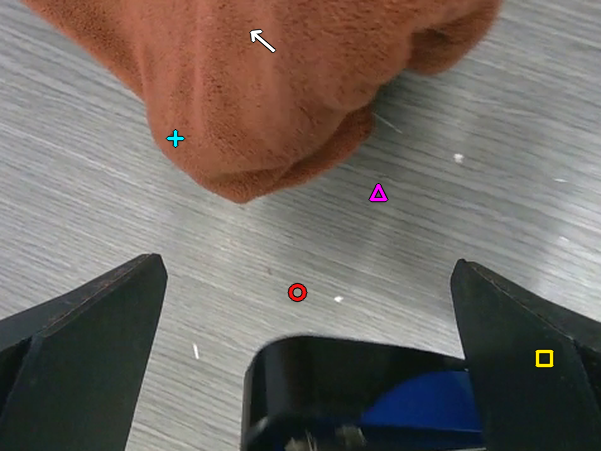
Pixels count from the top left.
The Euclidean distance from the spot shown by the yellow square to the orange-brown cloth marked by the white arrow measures 87mm.
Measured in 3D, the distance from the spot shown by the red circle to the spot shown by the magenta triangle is 53mm.
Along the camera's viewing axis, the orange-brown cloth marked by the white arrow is 105mm out.
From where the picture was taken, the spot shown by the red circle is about 205mm away.
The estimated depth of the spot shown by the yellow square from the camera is 91mm.
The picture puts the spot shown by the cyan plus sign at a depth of 153mm.
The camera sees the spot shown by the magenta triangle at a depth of 189mm.
